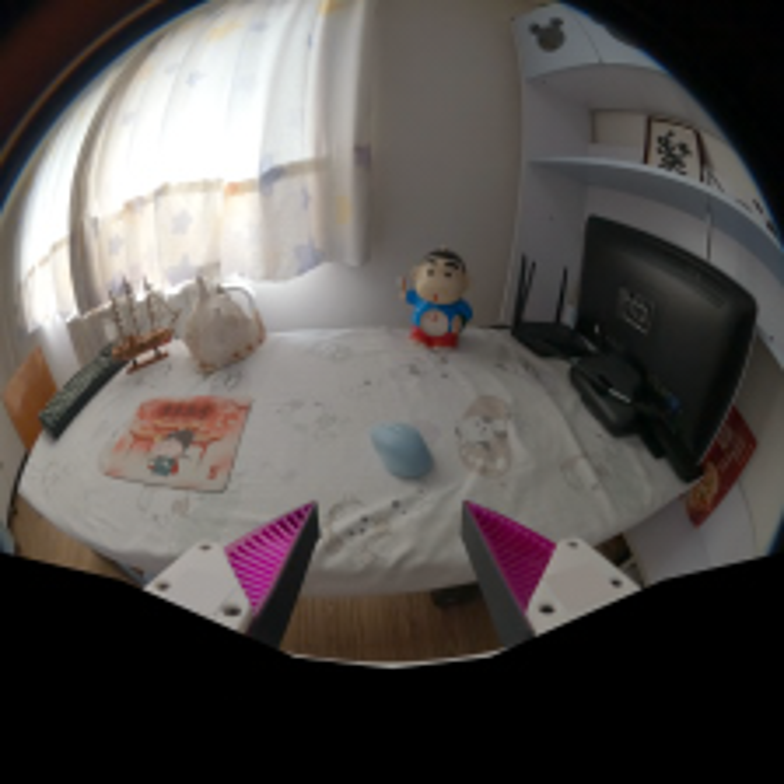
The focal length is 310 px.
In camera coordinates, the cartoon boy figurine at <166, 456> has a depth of 36.9 cm.
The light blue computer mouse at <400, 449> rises 3.6 cm from the table.
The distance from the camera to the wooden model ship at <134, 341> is 51.3 cm.
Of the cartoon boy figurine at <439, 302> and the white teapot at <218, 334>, the white teapot is less tall.
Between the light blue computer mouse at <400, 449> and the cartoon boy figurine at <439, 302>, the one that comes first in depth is the light blue computer mouse.
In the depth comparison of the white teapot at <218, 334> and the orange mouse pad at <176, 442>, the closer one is the orange mouse pad.
